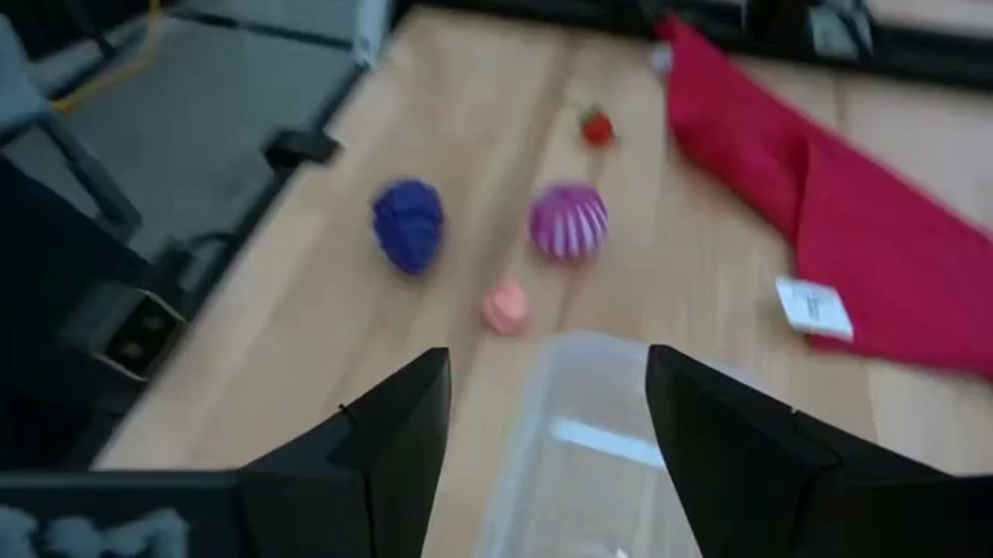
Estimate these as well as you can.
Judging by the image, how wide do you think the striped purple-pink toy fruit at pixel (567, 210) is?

0.050 metres

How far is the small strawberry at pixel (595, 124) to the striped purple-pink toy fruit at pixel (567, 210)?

0.121 metres

